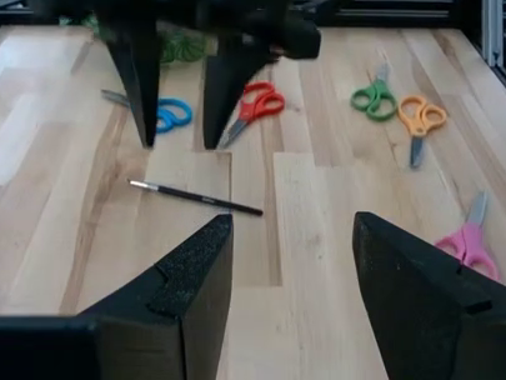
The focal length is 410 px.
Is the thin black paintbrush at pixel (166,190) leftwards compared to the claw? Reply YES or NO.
YES
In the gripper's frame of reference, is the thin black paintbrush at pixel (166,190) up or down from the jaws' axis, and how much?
4.2 in down
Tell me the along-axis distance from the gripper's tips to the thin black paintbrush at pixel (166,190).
10.3 in
